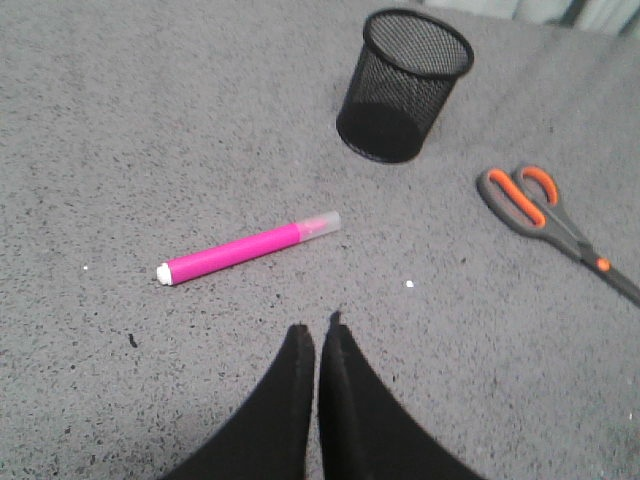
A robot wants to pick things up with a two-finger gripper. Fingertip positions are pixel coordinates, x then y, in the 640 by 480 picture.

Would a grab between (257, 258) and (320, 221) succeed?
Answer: No

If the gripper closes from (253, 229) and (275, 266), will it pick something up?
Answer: Yes

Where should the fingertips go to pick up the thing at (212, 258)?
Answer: [[246, 230], [268, 270]]

